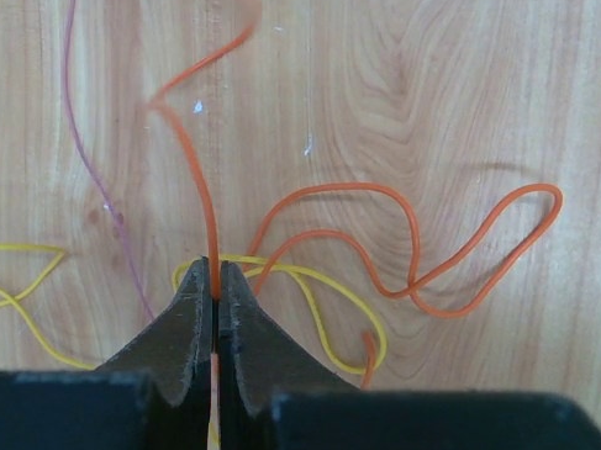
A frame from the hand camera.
Say the depth of the spot at pixel [264, 83]. (Unit: meters)

Roughly 0.172 metres.

Determine the distance from the spot at pixel [31, 93] to the spot at pixel [209, 160]. (Unit: meters)

Best guess: 0.076 metres.

If I'm looking through this camera, how far away is the spot at pixel [209, 160]? (Unit: meters)

I'd estimate 0.180 metres.

